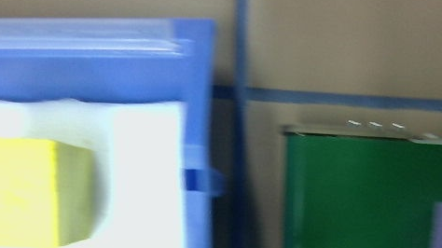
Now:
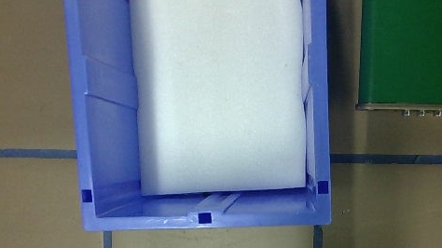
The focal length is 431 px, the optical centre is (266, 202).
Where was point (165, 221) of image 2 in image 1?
out of view
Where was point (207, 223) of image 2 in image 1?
out of view
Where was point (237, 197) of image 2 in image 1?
out of view
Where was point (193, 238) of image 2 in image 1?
out of view
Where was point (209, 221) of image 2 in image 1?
out of view
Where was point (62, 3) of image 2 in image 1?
out of view
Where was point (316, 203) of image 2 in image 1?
out of view
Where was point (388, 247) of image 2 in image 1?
out of view
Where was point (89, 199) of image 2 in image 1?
out of view
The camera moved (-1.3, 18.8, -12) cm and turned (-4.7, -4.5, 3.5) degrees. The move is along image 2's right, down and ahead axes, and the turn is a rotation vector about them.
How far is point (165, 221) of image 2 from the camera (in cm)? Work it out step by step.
Match in image 1: out of view, so can't triangulate
Depth ≈ 33.5 cm
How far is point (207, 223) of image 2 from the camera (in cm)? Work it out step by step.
Match in image 1: out of view, so can't triangulate
Depth ≈ 33.4 cm
